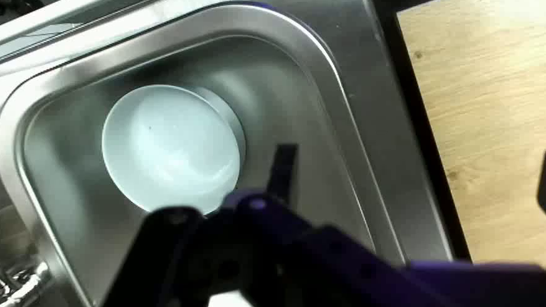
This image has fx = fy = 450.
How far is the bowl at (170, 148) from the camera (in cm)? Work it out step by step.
True span ≈ 17.3 cm
Edge pixels: (101, 146), (242, 151)
Span in the image = √((242 - 101)² + (151 - 146)²) = 141 px
Depth = focal length · true span / span in the image = 450 · 17.3 / 141 = 55.2 cm
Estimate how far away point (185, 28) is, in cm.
42.7
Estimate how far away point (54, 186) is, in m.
0.55
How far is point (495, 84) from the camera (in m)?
0.41
